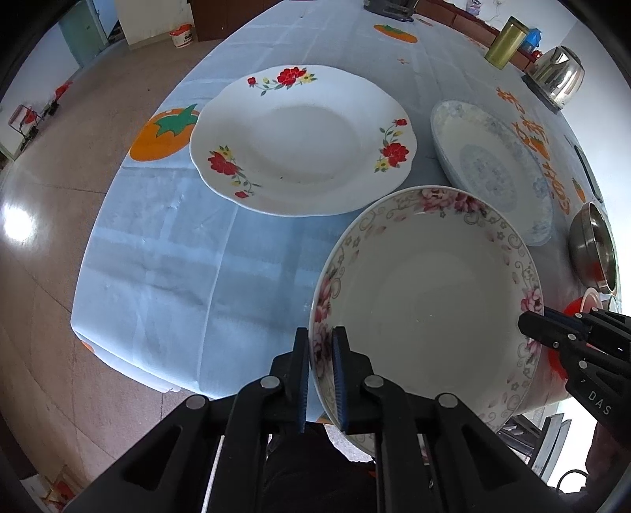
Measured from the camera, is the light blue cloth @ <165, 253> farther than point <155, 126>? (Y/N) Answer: N
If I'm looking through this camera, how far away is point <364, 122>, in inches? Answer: 7.3 in
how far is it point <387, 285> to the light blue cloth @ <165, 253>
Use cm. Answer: 16.1 cm
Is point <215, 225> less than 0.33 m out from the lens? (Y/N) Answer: Y
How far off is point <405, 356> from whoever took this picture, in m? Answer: 0.140 m
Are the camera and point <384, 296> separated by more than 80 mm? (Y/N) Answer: Y
